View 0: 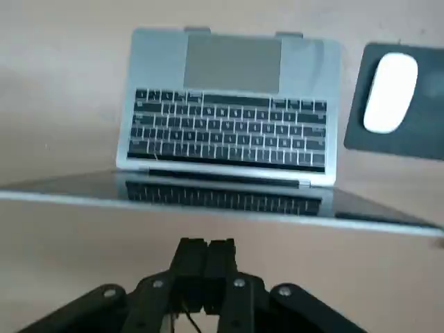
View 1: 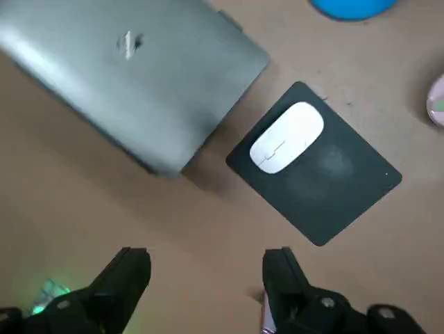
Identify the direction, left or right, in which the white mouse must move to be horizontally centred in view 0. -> left
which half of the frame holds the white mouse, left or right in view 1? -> right
